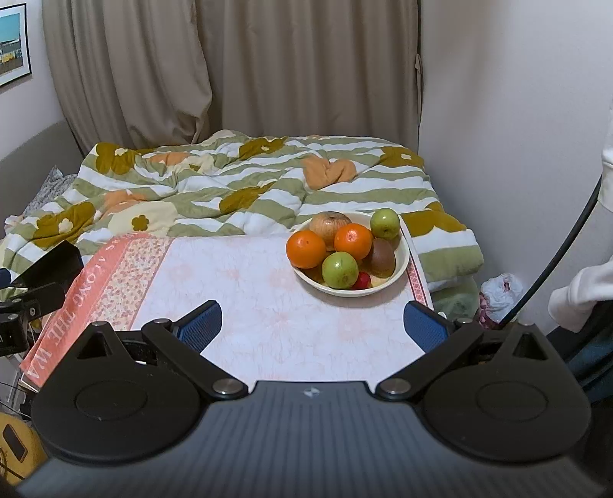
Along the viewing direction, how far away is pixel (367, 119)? about 1.548 m
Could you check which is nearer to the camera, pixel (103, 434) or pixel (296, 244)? pixel (103, 434)
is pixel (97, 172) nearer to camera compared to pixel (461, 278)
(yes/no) no
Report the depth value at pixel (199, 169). about 1.206 m
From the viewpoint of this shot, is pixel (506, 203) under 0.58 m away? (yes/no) no
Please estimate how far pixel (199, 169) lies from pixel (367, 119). about 0.977 m
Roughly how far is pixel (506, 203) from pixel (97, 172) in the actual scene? about 1.679 m
